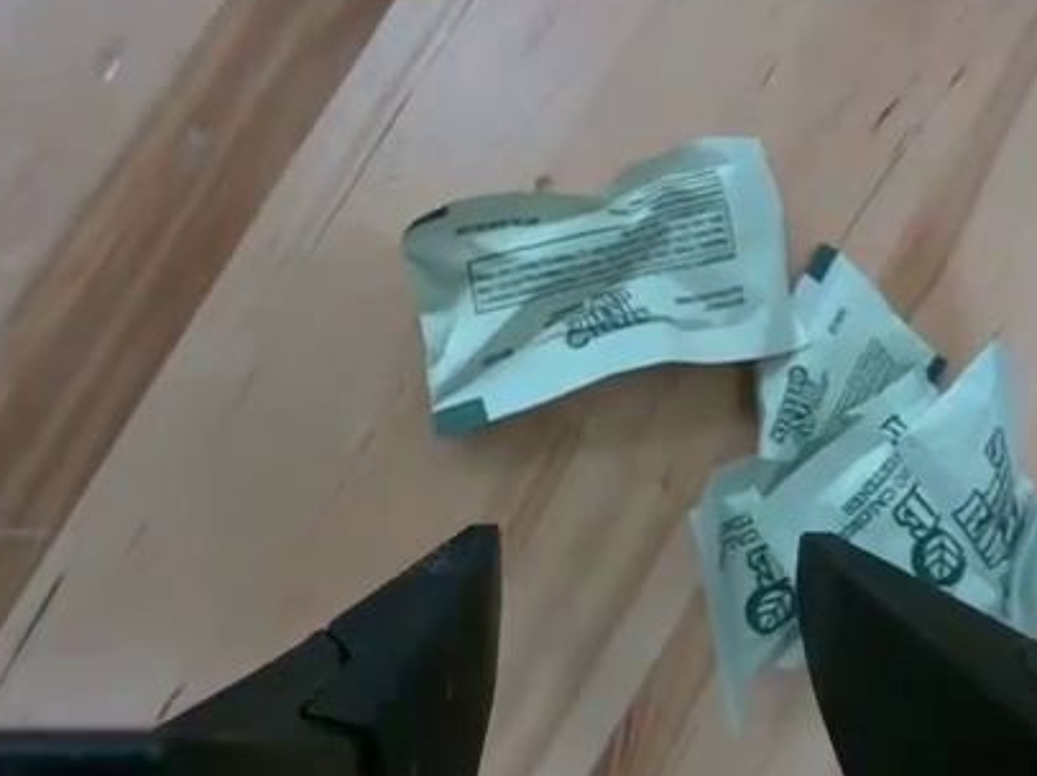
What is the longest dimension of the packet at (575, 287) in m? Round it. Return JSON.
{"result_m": 0.06}
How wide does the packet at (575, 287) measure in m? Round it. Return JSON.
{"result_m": 0.03}
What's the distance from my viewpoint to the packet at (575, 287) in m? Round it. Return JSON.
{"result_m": 0.13}
